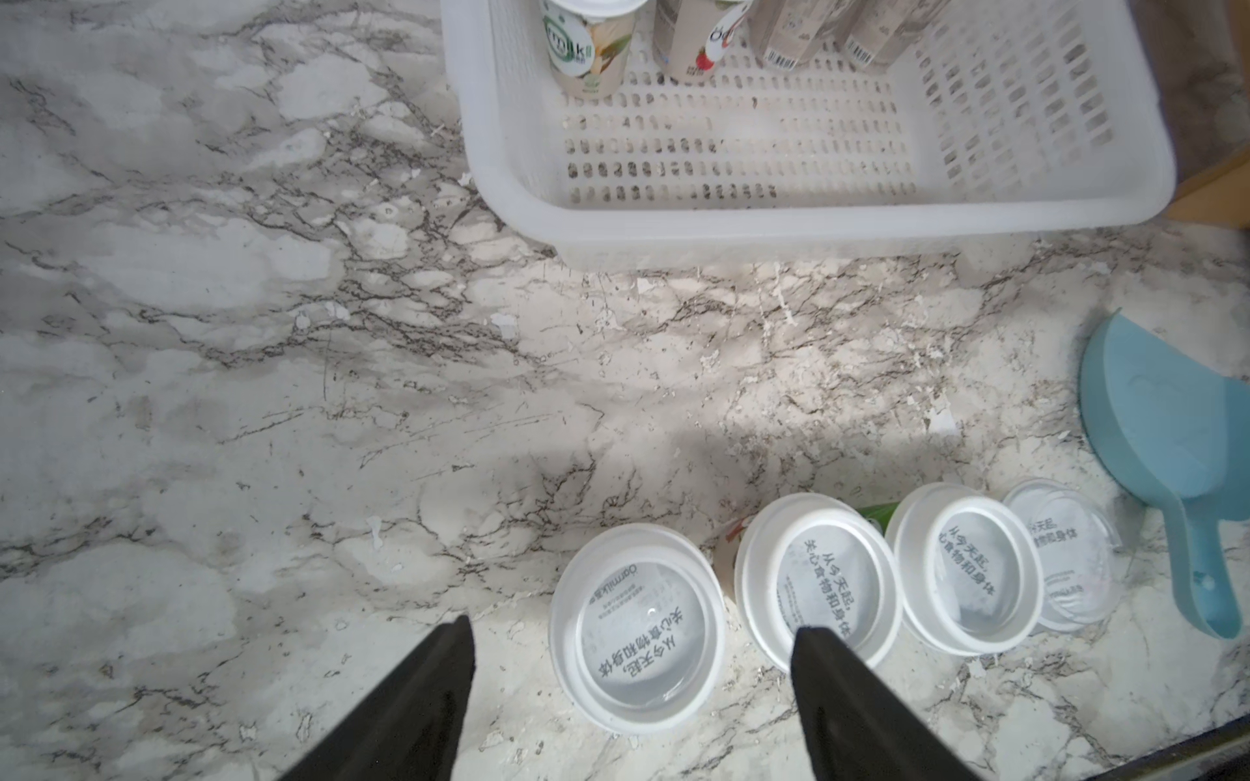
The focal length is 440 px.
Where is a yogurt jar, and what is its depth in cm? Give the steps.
Pixel: (805, 567)
Edge pixels: (745, 626), (889, 548)
Size in the image = sqrt((889 - 745)^2 + (626 - 548)^2) = 164 px
True size ≈ 6.8 cm
Depth = focal length * true size / size in the image = 440 * 6.8 / 164 = 18.2 cm
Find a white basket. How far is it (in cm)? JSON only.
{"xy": [1009, 134], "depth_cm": 25.9}
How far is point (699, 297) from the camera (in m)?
0.277
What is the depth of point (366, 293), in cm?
24.1
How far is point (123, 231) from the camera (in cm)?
22.5
